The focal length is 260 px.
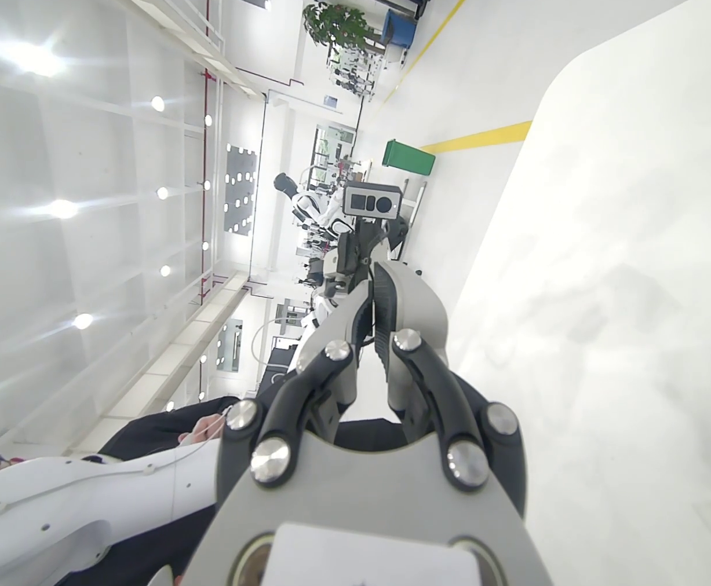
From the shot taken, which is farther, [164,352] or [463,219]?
[164,352]

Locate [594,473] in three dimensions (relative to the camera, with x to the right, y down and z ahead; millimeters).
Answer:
(224, 168, 238)

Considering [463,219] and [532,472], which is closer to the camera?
[532,472]

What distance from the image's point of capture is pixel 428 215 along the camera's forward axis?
7.784 ft

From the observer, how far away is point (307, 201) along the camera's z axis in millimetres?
2591

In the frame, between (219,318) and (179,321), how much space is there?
0.85 metres

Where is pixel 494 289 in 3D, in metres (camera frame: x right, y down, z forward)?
(0.226, -0.007, 0.402)

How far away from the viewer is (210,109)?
6334 mm

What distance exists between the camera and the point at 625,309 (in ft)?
0.75

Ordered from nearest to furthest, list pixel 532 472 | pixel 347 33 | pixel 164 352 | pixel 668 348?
pixel 668 348
pixel 532 472
pixel 347 33
pixel 164 352

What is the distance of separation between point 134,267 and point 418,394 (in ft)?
21.61

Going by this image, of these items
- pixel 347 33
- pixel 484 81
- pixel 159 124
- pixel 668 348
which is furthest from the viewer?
pixel 159 124

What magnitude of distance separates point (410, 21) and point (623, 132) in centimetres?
547.5

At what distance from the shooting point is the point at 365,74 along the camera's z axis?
5.20m

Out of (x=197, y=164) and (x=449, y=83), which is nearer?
(x=449, y=83)

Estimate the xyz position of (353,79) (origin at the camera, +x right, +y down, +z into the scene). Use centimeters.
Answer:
(-2.7, -473.1, 541.2)

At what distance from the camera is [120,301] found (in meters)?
5.02

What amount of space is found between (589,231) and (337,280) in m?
0.29

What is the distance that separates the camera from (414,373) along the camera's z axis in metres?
0.08

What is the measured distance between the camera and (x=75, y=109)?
3.59 m

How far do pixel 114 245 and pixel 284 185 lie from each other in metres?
3.93

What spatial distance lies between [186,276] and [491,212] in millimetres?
7303

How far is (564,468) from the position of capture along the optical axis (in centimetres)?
26.4
